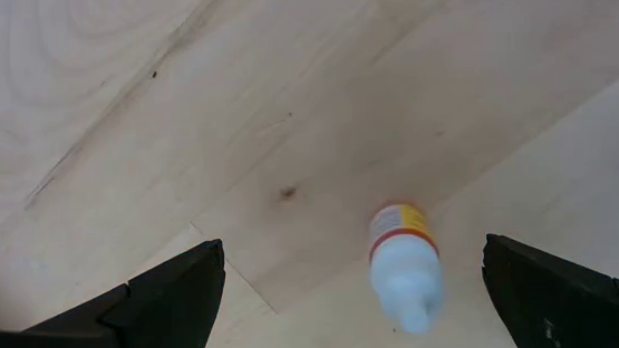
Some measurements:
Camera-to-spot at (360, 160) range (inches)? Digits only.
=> 4.8
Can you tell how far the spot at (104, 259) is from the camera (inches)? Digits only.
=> 5.8
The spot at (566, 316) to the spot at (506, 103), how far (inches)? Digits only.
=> 2.5
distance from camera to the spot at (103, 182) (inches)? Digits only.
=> 5.4
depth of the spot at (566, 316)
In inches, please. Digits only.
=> 2.9
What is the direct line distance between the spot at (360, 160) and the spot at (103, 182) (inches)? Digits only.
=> 3.8
